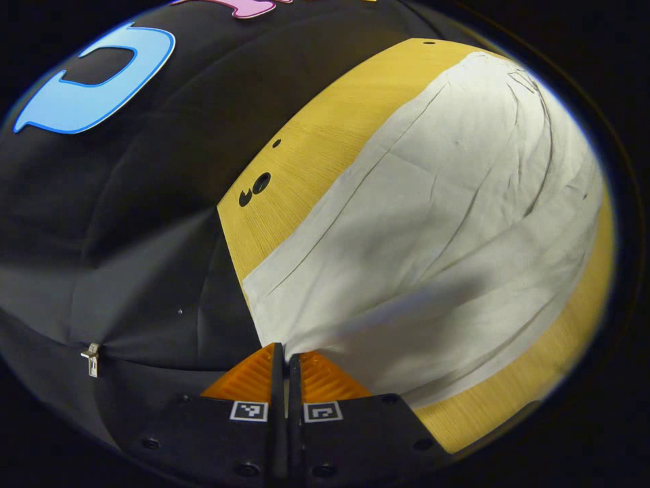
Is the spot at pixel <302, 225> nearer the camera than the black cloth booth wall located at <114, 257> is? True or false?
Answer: True.
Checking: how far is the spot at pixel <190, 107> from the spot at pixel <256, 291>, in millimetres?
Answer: 405 mm.
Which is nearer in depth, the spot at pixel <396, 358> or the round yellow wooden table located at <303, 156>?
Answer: The spot at pixel <396, 358>.
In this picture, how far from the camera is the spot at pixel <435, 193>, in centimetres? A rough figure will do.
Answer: 18 cm.
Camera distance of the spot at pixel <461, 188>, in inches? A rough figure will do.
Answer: 7 in.
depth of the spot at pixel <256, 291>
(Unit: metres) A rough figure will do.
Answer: 0.28 m.
